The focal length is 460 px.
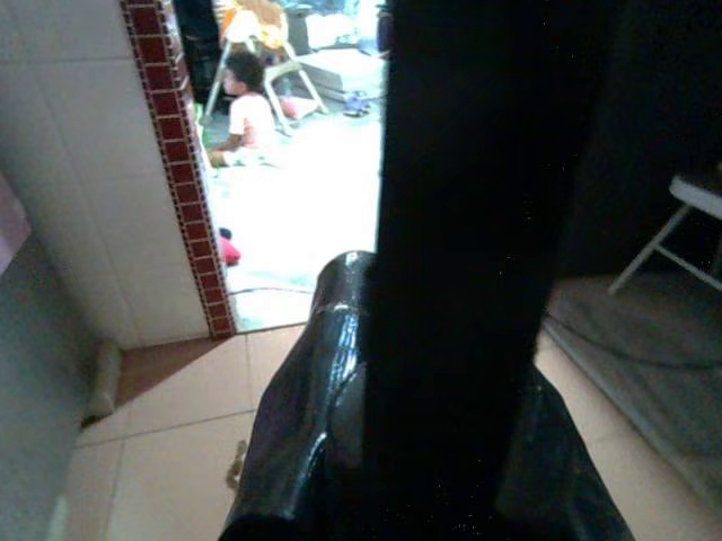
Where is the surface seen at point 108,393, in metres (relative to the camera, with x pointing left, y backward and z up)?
(0.592, -1.057, -0.289)

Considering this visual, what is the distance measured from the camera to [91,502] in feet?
2.881

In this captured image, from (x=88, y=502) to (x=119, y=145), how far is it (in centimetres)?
70.2

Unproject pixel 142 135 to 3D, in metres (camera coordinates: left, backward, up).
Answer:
(0.454, -0.935, 0.272)

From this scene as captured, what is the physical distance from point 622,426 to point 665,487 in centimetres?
14.1

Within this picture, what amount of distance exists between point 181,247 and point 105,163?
243 millimetres

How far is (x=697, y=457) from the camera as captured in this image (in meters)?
0.966

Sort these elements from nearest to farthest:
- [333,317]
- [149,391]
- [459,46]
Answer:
[459,46] → [333,317] → [149,391]

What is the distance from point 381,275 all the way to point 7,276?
0.967 m

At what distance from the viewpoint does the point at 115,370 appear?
1124 mm

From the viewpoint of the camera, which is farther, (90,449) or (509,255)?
(90,449)

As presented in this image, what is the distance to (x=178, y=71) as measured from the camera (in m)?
0.913

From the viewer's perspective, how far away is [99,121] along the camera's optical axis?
90.1cm

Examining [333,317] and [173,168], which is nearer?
[333,317]

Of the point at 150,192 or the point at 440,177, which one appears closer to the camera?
the point at 440,177

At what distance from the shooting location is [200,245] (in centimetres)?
110.3

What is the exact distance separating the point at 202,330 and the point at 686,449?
1180 mm

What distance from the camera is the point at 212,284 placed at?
1173mm

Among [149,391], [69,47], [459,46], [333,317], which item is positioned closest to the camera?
[459,46]

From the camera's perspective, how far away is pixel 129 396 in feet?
3.533

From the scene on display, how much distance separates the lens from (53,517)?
32.04 inches

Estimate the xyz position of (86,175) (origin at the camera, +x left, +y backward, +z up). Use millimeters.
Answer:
(576, -946, 194)

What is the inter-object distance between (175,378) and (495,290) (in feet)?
3.952
